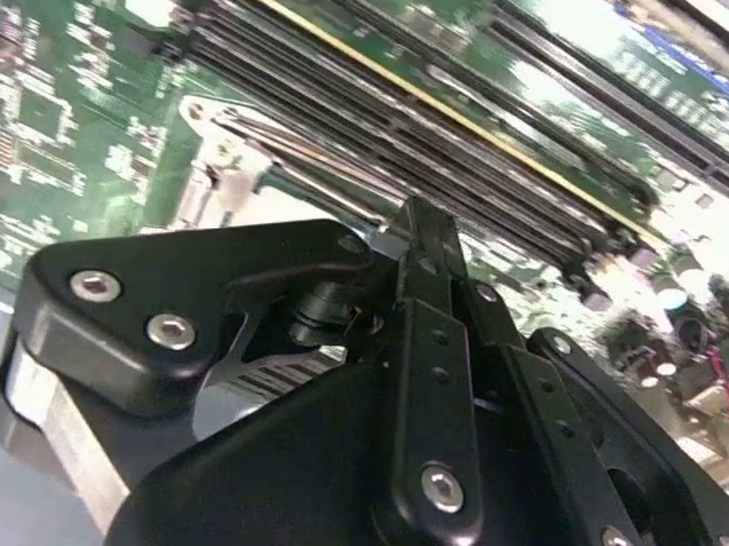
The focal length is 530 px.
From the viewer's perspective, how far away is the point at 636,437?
9.6 cm

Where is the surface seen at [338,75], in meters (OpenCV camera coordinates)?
(-0.007, -0.056, 0.149)

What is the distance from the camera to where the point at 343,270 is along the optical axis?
0.344ft

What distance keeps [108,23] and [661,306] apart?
19.4 centimetres

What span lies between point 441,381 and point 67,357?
52mm

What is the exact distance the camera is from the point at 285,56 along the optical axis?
148 mm

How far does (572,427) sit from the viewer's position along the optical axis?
84mm

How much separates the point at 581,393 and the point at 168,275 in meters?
0.081

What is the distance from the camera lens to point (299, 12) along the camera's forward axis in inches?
5.38

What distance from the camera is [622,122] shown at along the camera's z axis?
138 mm

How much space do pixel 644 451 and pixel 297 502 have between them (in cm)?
6.7

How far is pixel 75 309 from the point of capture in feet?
0.223

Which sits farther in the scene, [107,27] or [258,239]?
[107,27]

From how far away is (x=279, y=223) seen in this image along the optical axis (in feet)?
0.347

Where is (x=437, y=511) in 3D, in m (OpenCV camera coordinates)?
(0.008, 0.027, 0.060)

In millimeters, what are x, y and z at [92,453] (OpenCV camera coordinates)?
(-34, 22, 67)

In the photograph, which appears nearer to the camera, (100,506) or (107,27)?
(100,506)

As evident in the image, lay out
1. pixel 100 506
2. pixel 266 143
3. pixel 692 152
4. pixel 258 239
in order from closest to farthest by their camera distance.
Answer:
pixel 100 506 → pixel 258 239 → pixel 692 152 → pixel 266 143

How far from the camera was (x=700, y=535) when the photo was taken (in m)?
0.078

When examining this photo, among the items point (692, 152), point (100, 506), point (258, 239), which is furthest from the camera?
point (692, 152)

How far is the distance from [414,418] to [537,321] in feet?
0.444

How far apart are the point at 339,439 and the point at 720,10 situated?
77mm

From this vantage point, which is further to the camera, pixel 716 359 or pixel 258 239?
pixel 716 359
